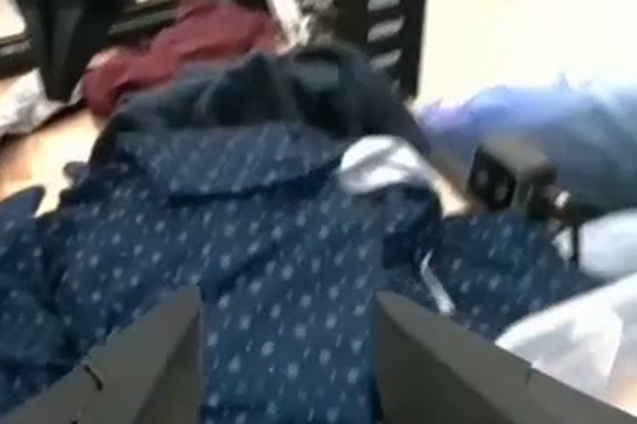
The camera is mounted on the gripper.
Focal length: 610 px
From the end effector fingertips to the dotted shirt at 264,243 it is 7 inches.
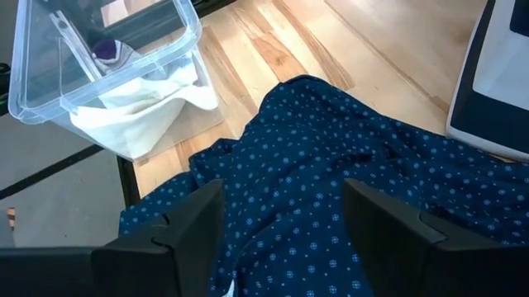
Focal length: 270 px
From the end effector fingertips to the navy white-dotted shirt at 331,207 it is 4 inches.
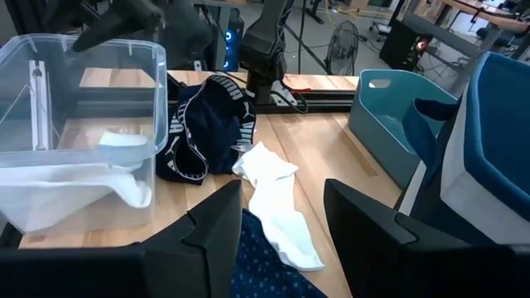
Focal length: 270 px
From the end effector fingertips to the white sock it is 12 inches.
